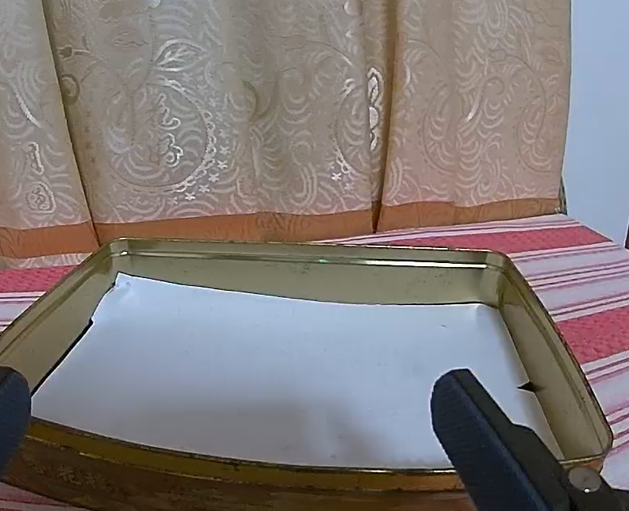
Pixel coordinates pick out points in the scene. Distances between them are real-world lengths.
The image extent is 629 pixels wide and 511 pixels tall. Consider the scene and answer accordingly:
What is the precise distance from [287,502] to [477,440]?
97 millimetres

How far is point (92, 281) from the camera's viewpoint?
312 millimetres

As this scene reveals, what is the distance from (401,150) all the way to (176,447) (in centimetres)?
33.8

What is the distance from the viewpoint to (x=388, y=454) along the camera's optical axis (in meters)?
0.219

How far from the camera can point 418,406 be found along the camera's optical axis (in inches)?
9.86

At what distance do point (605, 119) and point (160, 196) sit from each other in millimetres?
619

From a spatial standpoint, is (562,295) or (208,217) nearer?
(562,295)

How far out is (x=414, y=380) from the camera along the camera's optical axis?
271 mm

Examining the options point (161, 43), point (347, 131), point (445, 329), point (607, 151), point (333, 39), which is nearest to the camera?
point (445, 329)

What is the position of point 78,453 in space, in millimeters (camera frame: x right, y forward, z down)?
(-88, 162, 79)

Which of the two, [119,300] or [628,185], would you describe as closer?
[119,300]

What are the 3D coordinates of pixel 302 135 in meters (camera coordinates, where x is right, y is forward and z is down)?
(-0.009, 0.438, -0.109)

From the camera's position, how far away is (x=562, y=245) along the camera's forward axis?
46.9cm

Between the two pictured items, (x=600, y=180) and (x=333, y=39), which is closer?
(x=333, y=39)

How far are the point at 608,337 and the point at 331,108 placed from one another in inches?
11.97

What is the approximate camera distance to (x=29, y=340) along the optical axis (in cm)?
23.7

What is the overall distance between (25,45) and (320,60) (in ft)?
0.833

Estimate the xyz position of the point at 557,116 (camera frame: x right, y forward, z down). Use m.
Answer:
(0.280, 0.488, -0.149)

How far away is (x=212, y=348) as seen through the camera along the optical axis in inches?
11.72

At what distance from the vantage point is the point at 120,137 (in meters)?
0.389

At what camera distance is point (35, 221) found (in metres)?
0.390

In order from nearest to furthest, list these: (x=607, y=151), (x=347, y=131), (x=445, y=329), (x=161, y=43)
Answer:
1. (x=445, y=329)
2. (x=161, y=43)
3. (x=347, y=131)
4. (x=607, y=151)

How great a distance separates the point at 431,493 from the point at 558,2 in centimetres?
49.0
